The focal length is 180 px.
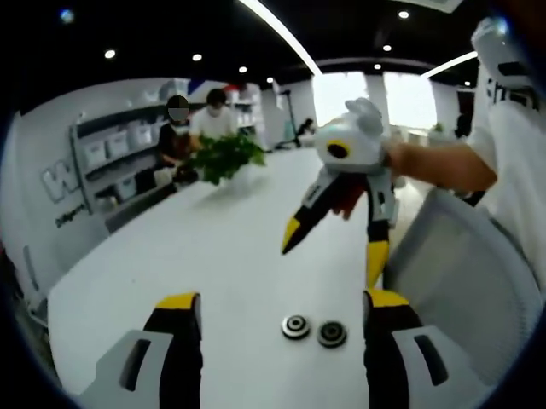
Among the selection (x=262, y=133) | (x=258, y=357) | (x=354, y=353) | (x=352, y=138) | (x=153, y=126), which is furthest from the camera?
(x=262, y=133)

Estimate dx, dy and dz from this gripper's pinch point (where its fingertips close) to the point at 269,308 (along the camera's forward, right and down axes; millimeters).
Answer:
(167, -19, 113)

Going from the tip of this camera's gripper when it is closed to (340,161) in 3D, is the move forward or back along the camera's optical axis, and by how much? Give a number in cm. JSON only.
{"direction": "forward", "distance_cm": 7.1}

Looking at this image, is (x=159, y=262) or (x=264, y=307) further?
(x=159, y=262)

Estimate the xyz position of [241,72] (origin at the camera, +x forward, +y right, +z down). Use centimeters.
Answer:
(357.0, -93.9, -346.3)

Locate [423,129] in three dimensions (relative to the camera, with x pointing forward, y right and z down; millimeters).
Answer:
(3294, 3840, -2106)

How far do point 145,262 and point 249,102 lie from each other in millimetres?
4036

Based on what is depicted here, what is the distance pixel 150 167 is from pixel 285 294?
9.241ft

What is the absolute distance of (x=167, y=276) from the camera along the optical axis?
382 mm

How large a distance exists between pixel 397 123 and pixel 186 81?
493.9cm

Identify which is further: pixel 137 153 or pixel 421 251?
pixel 137 153

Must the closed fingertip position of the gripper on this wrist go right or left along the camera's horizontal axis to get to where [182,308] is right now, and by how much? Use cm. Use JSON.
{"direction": "left", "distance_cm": 5.7}

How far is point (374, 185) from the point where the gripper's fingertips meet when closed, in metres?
0.15

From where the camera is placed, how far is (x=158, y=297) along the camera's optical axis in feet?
1.04

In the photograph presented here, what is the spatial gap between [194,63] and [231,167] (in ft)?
11.50

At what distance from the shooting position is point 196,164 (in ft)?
2.56

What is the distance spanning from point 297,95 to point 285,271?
17.719 ft

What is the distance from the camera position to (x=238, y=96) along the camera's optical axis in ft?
10.64

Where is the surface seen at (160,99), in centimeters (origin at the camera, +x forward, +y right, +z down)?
(181.3, -165.9, -156.2)

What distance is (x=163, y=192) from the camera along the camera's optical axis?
7.762ft

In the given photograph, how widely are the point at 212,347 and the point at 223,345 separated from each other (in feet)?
0.07

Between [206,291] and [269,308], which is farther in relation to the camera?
[206,291]

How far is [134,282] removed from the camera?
36.2 cm

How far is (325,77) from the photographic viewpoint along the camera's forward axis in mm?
3938

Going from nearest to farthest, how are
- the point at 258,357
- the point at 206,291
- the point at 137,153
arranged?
the point at 258,357 < the point at 206,291 < the point at 137,153

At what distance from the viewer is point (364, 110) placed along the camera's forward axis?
144 mm

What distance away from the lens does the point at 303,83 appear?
4.26 m
